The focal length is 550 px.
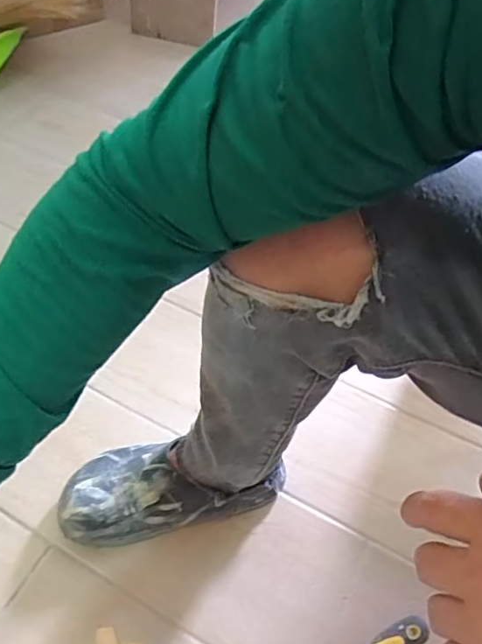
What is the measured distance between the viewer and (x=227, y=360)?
0.455 m

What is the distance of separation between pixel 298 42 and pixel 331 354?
0.670ft

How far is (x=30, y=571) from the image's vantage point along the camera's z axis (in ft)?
2.023

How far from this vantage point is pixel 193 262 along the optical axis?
1.133 feet

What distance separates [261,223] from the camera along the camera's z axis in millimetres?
290

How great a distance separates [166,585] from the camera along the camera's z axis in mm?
626

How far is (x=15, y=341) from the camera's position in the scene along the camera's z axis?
30.2 cm

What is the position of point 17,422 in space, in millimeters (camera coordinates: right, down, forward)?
(-127, 57, 306)

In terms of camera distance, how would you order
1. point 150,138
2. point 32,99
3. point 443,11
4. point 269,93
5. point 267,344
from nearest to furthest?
point 443,11
point 269,93
point 150,138
point 267,344
point 32,99

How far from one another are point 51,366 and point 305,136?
18.7 cm

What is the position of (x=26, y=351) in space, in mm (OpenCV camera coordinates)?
(-120, 16, 302)

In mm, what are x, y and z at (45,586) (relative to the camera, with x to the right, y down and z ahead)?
(-222, 299, 607)

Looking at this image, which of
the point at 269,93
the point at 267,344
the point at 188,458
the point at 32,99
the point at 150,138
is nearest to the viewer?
the point at 269,93

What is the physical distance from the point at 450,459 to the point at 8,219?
31.40 inches

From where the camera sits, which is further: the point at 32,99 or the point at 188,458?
the point at 32,99

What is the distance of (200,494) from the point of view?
2.074 ft

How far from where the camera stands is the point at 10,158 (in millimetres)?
1017

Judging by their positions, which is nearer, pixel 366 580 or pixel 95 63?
pixel 366 580

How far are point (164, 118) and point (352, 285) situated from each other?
5.51 inches

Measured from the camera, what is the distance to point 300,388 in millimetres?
433

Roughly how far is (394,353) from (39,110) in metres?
1.030

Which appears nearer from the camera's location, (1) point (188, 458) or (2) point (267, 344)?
(2) point (267, 344)

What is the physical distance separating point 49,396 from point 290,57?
0.730ft
